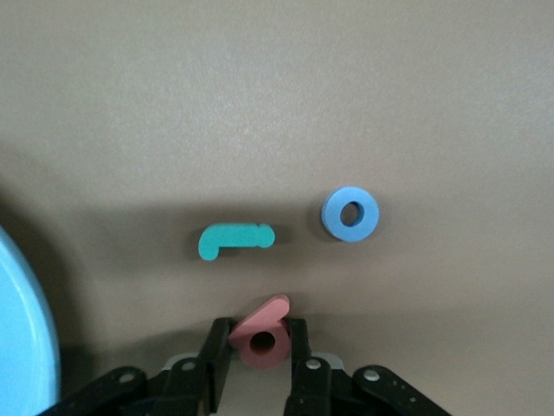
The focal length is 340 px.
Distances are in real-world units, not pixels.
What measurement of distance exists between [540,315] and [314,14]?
0.189 metres

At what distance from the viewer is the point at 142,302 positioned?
0.152 meters

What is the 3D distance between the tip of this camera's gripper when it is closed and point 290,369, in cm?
2.2

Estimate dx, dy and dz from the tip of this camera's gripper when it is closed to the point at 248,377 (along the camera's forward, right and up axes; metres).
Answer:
(-0.003, -0.005, -0.018)

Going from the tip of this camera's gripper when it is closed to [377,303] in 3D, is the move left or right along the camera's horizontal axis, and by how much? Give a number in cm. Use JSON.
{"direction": "right", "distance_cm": 5.9}

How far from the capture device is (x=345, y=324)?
164mm

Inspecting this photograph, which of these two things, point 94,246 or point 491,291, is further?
point 491,291

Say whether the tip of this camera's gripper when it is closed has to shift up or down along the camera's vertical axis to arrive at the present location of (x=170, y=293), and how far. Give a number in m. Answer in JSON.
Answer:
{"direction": "up", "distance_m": 0.025}

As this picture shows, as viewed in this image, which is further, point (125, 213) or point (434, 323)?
point (434, 323)

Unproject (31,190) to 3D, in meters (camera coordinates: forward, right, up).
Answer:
(0.141, -0.105, 0.009)

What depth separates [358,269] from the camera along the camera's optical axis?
0.162 meters

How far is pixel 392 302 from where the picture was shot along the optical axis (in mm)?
166

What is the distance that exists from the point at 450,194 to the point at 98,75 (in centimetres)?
16.8

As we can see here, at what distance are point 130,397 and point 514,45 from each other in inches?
8.49

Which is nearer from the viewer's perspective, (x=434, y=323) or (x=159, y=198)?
(x=159, y=198)

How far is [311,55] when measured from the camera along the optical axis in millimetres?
148

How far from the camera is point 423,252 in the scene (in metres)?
0.165

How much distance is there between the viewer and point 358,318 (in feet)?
0.540

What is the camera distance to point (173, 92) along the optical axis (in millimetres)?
144

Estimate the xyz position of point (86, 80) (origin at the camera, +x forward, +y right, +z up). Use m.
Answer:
(0.140, -0.081, 0.055)

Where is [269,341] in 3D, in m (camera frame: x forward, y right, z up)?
(0.156, -0.005, -0.061)

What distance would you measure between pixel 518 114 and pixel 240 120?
0.441ft

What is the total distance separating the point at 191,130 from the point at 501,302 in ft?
0.577

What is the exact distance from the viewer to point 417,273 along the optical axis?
16.5 centimetres

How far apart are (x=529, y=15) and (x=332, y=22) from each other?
9.4cm
